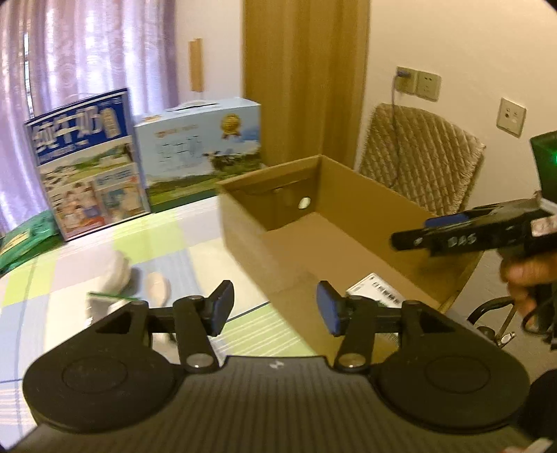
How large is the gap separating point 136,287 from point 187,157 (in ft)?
0.927

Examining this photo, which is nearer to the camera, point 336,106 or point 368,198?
point 368,198

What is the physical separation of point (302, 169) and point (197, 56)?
2.398 ft

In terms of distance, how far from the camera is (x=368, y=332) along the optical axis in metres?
0.074

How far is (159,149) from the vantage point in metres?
0.469

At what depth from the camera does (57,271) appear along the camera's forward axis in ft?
1.210

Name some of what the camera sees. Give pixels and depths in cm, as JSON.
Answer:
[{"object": "checked tablecloth", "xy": [167, 244], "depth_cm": 45.8}]

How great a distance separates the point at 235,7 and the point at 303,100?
14.33 inches

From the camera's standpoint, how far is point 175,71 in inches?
44.64

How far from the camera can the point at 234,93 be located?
0.681 metres

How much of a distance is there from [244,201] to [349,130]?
69.2cm

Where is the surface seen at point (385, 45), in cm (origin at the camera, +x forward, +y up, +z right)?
(70.6, 62.8, 38.4)

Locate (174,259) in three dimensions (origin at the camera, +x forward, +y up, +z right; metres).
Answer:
(0.426, -0.064, -0.179)

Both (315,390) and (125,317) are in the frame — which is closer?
(315,390)

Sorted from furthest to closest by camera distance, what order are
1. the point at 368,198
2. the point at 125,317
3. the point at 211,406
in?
the point at 368,198
the point at 125,317
the point at 211,406

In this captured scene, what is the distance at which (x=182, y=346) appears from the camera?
65 millimetres

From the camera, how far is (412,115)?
2.299ft

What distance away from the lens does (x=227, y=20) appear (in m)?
0.575
